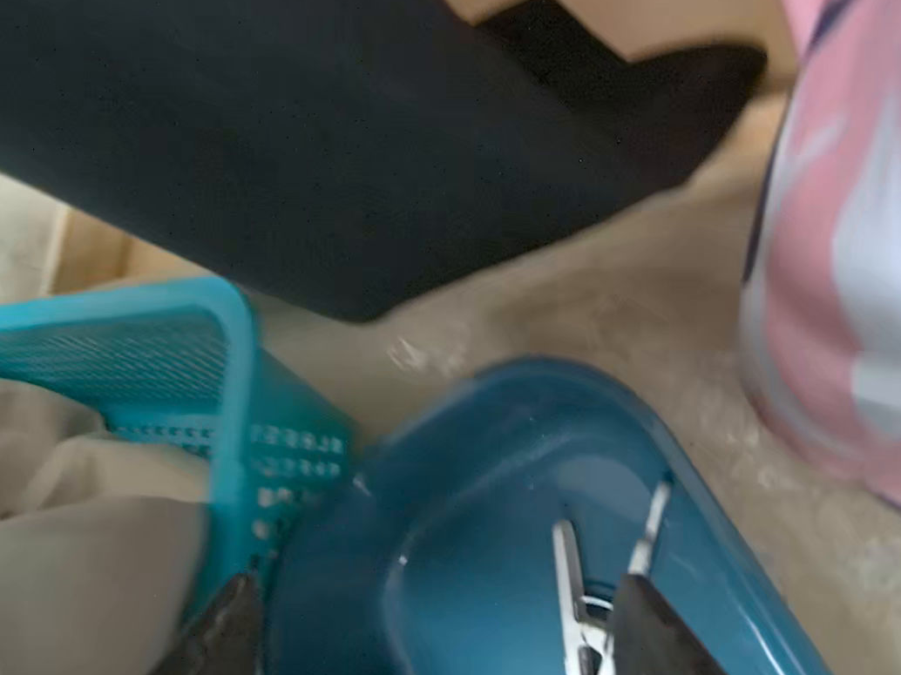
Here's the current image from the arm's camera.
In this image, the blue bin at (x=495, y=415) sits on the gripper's right.
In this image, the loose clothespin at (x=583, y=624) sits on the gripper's right.
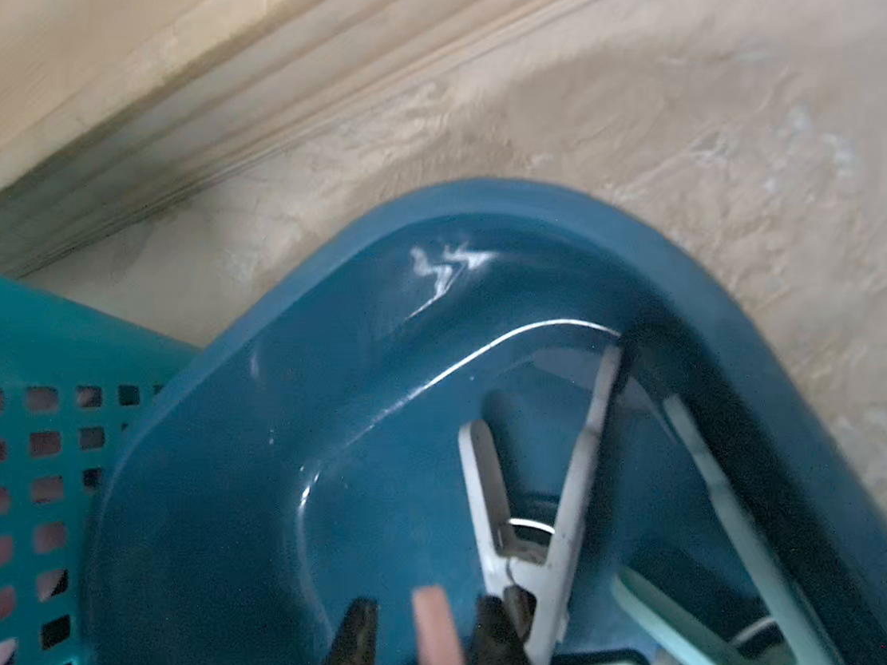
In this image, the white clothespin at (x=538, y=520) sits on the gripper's right.
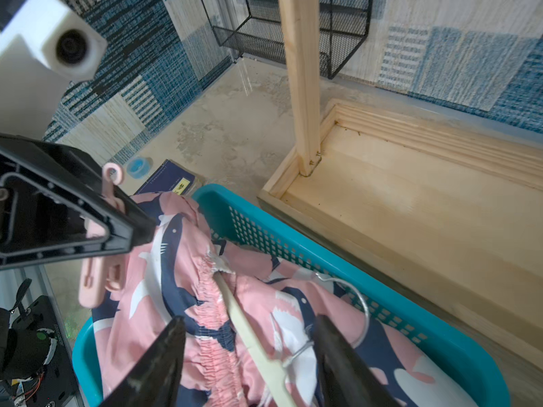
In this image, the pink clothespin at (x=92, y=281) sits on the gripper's left.
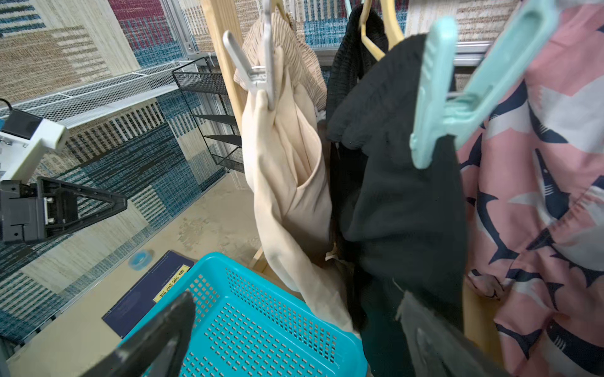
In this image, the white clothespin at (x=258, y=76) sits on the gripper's left.
